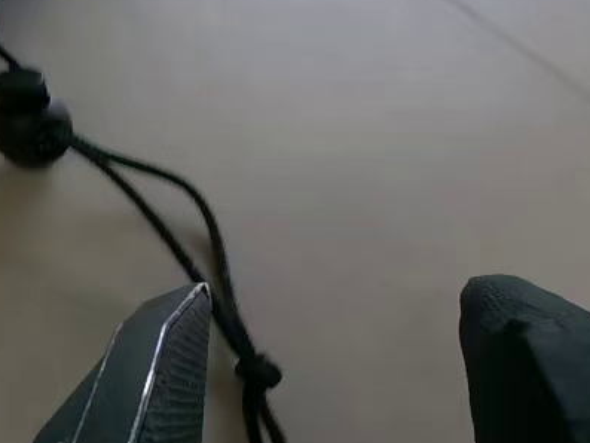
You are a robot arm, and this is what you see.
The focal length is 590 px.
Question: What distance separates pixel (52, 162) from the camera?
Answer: It's roughly 14 cm from the lens.

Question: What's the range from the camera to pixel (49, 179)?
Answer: Its depth is about 13 cm.

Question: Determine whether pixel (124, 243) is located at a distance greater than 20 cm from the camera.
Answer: Nope.

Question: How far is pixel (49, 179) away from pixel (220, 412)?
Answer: Straight line: 7 cm.

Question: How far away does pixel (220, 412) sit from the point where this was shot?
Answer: Estimated at 11 cm.

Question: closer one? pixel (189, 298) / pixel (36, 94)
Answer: Pixel (189, 298), I think.

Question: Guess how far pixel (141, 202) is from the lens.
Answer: That's 13 cm.

